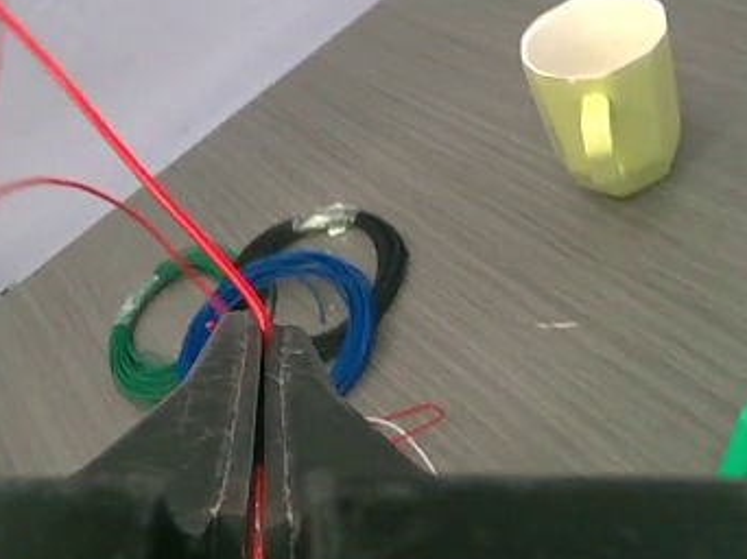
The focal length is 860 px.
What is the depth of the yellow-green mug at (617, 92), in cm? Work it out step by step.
Actual size ~ 7.8 cm
Opposite edges: (537, 105), (676, 83)
Size in pixels = sqrt((676 - 537)**2 + (105 - 83)**2) = 141 px
Distance from the camera = focal length * actual size / size in pixels = 860 * 7.8 / 141 = 47.6 cm
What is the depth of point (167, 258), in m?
0.720
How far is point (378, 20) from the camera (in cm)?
83.2
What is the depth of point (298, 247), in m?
0.660
